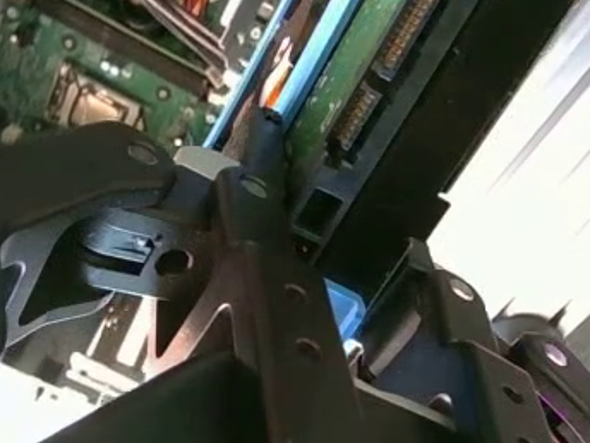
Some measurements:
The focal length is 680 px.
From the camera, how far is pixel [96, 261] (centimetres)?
10.6 cm
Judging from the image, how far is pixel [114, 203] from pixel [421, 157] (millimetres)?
55 mm
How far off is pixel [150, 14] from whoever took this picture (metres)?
0.434 m
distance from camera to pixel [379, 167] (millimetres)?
123 mm
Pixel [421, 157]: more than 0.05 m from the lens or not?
yes
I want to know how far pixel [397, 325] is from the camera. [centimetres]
12.5 cm
